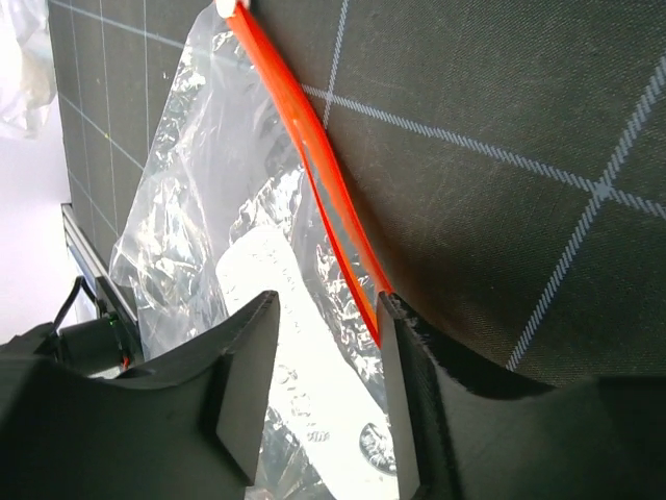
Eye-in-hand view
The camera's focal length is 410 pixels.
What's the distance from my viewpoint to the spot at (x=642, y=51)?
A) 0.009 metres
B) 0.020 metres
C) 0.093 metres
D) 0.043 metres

C) 0.093 metres

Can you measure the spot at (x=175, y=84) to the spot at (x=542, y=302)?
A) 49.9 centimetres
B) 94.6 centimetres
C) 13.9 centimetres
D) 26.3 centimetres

D) 26.3 centimetres

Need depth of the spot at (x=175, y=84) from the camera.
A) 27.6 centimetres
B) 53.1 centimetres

A) 27.6 centimetres

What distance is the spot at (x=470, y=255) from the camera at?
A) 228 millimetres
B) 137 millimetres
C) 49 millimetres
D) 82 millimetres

B) 137 millimetres

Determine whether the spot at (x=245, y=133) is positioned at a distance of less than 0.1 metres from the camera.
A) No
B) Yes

A) No

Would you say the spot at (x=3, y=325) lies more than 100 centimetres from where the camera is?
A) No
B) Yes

A) No

